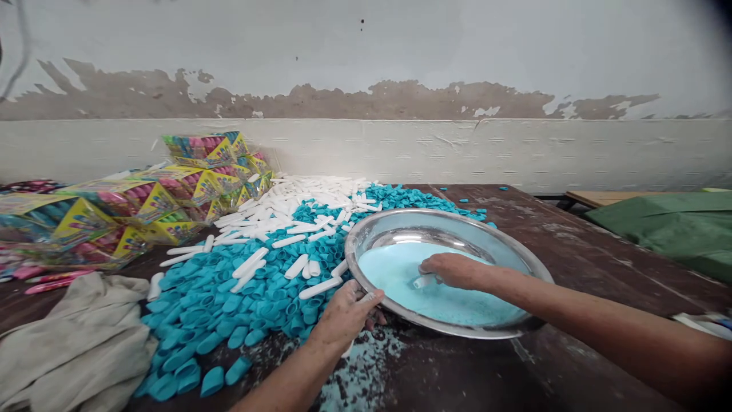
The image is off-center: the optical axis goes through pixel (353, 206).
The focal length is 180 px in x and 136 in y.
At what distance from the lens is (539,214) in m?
0.70

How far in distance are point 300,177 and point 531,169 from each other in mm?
1209

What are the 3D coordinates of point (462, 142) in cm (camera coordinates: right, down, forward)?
(49.4, -38.8, 81.5)

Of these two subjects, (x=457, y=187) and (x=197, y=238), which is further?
(x=457, y=187)

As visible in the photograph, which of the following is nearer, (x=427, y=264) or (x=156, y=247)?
(x=427, y=264)

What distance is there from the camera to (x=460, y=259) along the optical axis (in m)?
0.30

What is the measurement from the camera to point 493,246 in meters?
0.41

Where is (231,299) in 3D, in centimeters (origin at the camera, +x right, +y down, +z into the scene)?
(-22.5, 22.7, 33.0)

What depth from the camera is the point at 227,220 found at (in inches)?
24.48

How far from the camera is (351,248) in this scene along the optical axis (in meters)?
0.37

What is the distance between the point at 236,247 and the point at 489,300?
560mm

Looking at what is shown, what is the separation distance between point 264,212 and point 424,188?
75.8cm

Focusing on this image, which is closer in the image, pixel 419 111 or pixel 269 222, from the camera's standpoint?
pixel 269 222

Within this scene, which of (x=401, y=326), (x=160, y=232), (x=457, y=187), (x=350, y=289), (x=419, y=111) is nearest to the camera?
(x=350, y=289)

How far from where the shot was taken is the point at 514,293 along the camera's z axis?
0.23 m

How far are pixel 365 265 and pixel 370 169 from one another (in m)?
0.66

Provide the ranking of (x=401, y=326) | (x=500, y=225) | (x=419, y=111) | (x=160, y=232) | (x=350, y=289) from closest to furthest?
1. (x=350, y=289)
2. (x=401, y=326)
3. (x=160, y=232)
4. (x=500, y=225)
5. (x=419, y=111)

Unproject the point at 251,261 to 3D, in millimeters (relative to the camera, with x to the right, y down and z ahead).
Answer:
(-212, 151, 372)

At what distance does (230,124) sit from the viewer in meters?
0.73

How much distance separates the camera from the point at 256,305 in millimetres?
315

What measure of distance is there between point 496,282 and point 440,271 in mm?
73

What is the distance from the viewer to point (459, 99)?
691 mm

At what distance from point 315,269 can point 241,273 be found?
0.474 feet
